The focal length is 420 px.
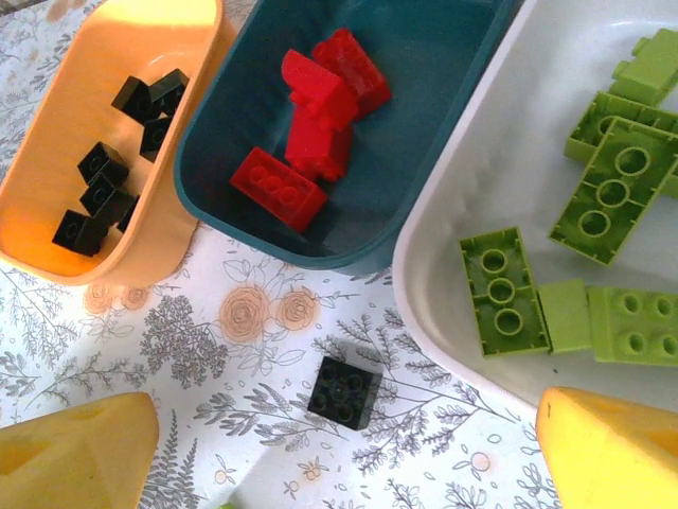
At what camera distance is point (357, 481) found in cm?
23.0

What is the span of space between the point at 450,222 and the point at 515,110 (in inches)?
3.11

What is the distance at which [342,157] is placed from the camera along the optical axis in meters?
0.281

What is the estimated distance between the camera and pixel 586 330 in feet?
0.592

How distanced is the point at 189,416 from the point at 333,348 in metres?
0.115

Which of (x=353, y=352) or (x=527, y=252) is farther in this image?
(x=353, y=352)

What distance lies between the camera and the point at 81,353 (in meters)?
0.335

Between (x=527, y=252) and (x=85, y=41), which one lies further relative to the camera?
(x=85, y=41)

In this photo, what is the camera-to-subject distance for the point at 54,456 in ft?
0.210

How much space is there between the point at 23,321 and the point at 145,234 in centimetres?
20.2

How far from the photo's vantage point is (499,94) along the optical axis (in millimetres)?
210

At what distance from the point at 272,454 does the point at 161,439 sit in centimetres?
8.9

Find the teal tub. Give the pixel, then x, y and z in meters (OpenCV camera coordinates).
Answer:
[445, 64], at (0.071, -0.131, 0.284)

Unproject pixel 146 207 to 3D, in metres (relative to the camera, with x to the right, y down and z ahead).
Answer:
(-0.124, -0.030, 0.262)

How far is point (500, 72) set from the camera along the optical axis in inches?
7.91

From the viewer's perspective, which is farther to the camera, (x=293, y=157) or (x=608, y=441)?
(x=293, y=157)

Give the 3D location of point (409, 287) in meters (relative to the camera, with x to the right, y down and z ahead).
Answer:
(0.031, 0.015, 0.188)

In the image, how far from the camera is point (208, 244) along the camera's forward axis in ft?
1.043

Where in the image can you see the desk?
[254, 318]

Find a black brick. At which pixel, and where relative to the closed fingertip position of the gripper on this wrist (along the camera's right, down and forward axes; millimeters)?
(345, 391), offset (1, 40, 134)
